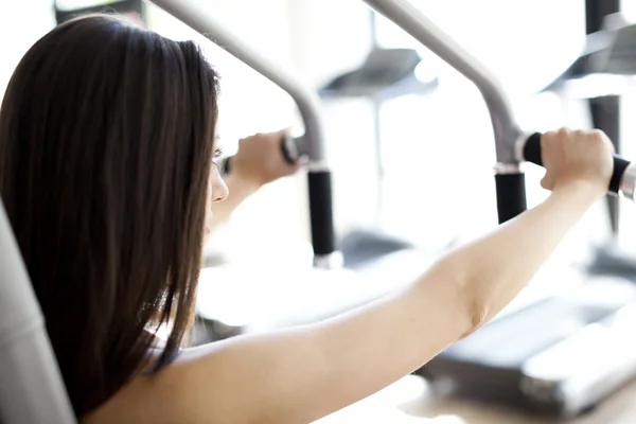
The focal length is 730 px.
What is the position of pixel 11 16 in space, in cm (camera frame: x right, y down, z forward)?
(-107, -68, 256)

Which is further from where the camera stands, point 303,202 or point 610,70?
point 303,202

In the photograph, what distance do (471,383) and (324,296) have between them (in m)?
0.48

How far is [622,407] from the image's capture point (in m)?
1.35

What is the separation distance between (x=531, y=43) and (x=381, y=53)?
464 millimetres

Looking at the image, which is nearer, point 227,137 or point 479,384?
point 479,384

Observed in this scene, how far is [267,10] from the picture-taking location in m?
2.88

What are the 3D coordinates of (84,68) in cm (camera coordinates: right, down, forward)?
(-22, -14, 70)

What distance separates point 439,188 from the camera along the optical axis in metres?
2.62

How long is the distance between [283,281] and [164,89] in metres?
1.28

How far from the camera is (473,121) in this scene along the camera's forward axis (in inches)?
95.9

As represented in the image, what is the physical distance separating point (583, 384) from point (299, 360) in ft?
2.64

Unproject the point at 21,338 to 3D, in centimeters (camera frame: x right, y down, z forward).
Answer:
(-20, 9, 50)

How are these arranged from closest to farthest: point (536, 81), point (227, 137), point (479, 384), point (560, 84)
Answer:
point (479, 384) → point (560, 84) → point (536, 81) → point (227, 137)

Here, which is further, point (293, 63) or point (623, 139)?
point (293, 63)

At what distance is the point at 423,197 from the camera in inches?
106

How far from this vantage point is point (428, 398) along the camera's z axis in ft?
4.89

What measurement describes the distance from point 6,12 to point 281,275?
140 cm

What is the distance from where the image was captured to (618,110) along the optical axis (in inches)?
75.9

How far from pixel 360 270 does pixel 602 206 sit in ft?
2.32

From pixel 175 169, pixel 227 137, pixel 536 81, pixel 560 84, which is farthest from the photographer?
pixel 227 137

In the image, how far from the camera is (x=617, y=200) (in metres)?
1.98

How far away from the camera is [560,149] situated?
0.94 m
